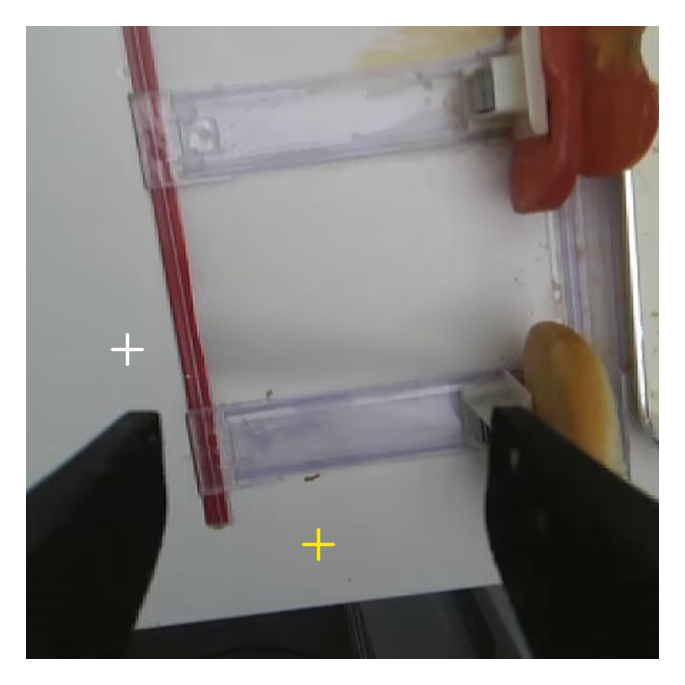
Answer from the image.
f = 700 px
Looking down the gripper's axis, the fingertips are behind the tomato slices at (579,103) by 0.148 m.
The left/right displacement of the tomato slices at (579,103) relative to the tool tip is 0.090 m right.
